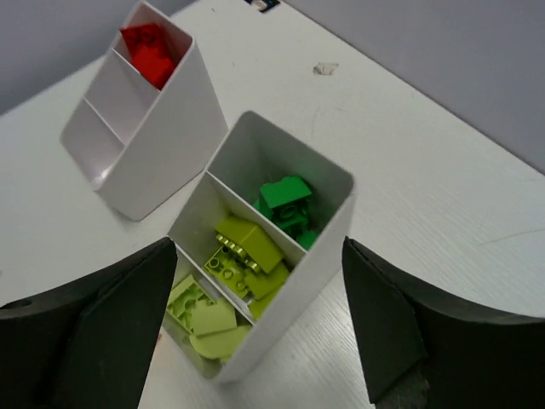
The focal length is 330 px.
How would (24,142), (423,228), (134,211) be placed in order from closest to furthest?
(423,228), (134,211), (24,142)

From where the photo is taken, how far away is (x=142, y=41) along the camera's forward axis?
0.986 feet

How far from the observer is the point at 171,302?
252 mm

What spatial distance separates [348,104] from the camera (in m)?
0.379

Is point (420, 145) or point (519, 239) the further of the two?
point (420, 145)

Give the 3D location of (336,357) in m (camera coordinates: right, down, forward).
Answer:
(0.051, 0.118, 0.264)

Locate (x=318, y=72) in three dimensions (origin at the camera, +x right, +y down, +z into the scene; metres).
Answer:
(0.056, -0.168, 0.409)

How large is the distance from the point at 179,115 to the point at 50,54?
1.171ft

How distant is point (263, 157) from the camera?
0.820 ft

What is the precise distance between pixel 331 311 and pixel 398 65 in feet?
0.949

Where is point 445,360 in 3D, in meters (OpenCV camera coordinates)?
(0.033, 0.029, 0.063)

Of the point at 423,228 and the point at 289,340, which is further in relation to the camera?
the point at 423,228

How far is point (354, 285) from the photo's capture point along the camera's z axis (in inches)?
5.21

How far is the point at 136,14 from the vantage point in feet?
0.990

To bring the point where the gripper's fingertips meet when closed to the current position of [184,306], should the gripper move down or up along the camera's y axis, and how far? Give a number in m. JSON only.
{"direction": "down", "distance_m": 0.057}

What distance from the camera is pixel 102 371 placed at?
3.48 inches

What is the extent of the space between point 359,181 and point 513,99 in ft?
0.497

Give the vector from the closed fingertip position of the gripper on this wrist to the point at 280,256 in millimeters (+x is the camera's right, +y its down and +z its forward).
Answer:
(12, 16, 78)

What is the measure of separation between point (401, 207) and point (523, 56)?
154 mm

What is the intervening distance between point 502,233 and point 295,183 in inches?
7.80

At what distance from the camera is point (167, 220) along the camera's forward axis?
346 millimetres

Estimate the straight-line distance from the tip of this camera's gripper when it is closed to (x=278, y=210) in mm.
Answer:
83

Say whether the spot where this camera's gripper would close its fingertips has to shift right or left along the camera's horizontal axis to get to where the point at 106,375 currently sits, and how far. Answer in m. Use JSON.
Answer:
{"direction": "left", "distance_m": 0.039}

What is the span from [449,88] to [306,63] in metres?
0.170

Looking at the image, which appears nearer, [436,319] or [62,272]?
[436,319]

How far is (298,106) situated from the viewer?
0.390 m

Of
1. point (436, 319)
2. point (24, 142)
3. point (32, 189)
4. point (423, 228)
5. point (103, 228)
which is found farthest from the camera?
point (24, 142)
